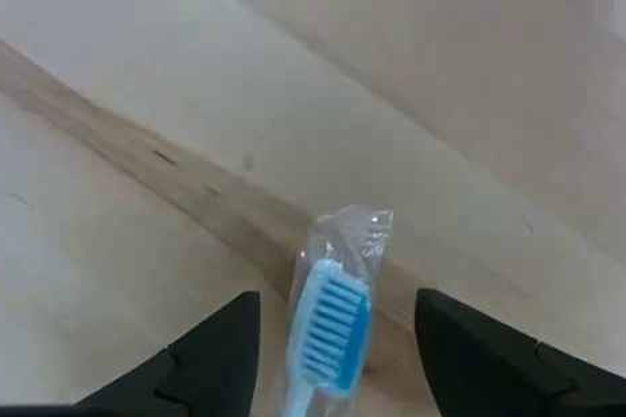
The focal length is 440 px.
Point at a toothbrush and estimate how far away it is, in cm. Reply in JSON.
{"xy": [326, 347], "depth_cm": 10.8}
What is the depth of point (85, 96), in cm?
11.9
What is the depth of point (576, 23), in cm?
10.5
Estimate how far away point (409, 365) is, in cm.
11.4
